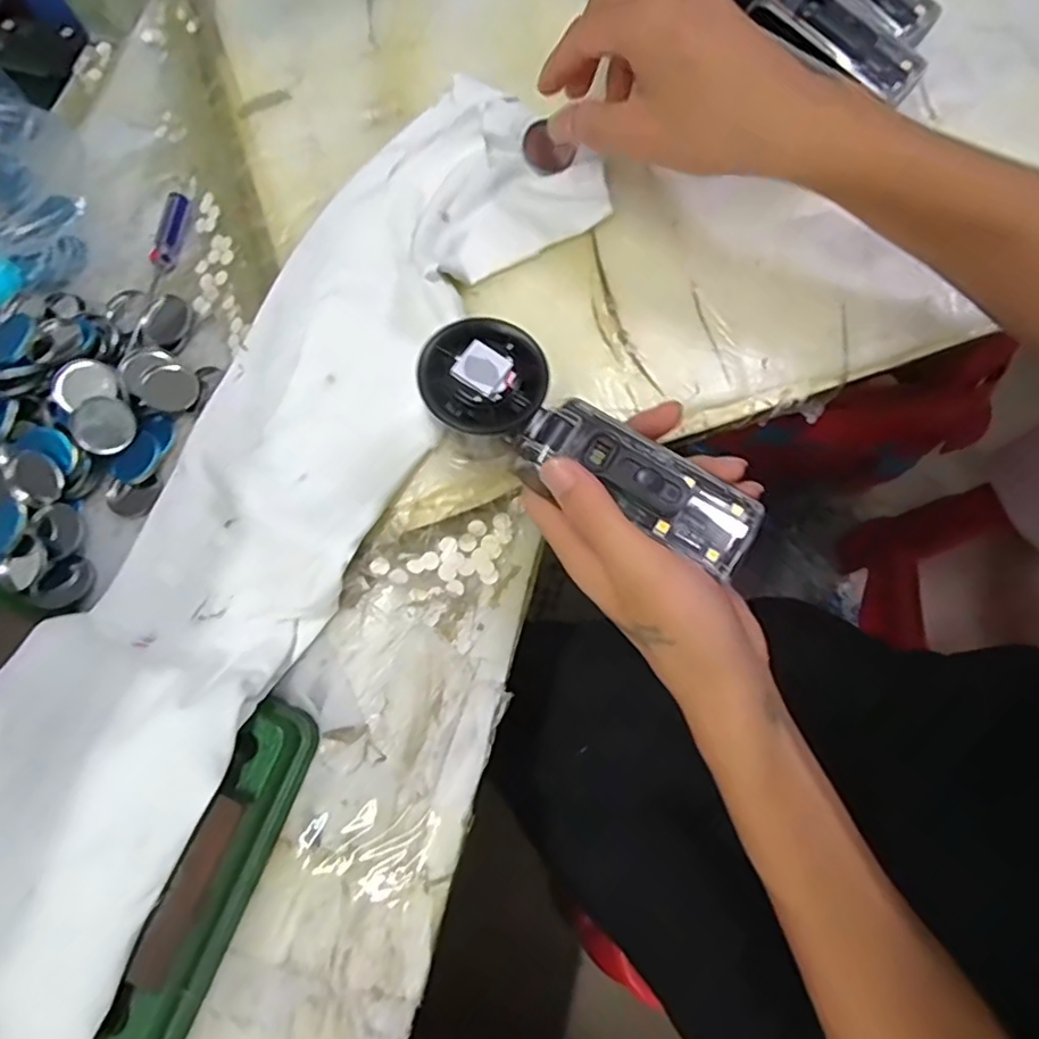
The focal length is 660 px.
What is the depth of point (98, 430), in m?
0.36
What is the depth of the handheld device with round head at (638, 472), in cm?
29.6
